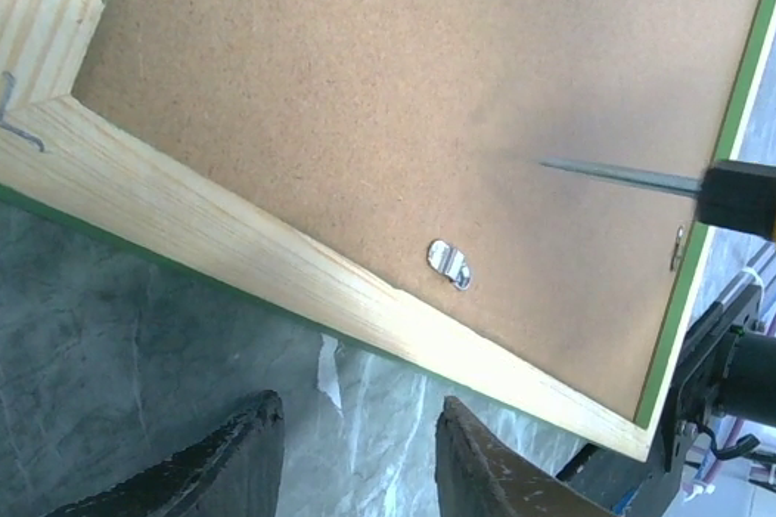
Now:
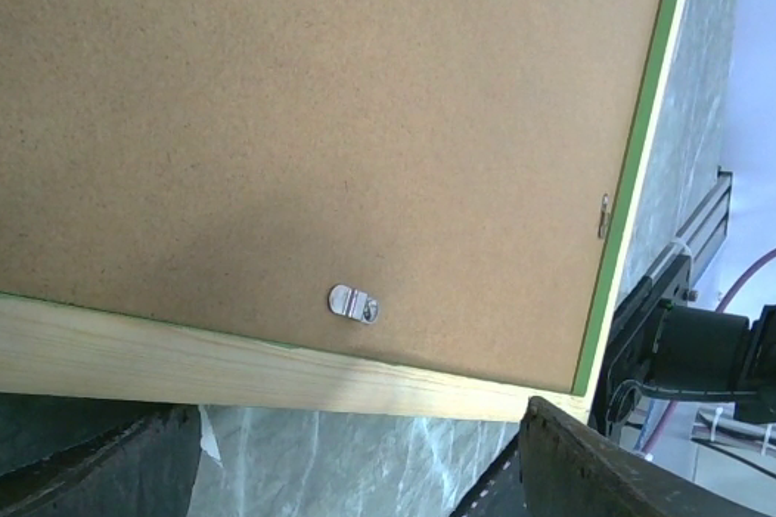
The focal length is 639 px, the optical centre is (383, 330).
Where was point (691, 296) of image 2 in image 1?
[760, 326]
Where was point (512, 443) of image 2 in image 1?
[586, 449]
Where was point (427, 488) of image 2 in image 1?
hidden
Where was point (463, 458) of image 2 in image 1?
[543, 453]
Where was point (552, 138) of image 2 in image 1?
[647, 144]
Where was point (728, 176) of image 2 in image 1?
out of view
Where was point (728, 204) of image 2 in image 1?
out of view
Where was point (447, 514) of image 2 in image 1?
hidden
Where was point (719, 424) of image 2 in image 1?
out of view
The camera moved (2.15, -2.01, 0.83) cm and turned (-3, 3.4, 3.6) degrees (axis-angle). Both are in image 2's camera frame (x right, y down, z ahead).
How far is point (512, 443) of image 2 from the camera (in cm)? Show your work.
Same point in image 1: (586, 449)
Lens distortion: small
With the camera's turn undone = (586, 449) rotated by (3, -3.4, -3.6) degrees = (549, 402)
Disparity in y = 402 − 443 = -41 px
Pixels from centre = 402 − 330 = 72 px
Depth = (focal length × move down − pixels from centre × move ahead) / disparity = (639 × (-2.01) − 72 × 0.83) / (-41) = (-1284.39 − 59.76) / (-41) = -1344.15 / (-41) = 32.8 cm
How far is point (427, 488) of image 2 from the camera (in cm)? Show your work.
Same point in image 1: hidden, so can't triangulate
Depth ≈ 25.6 cm
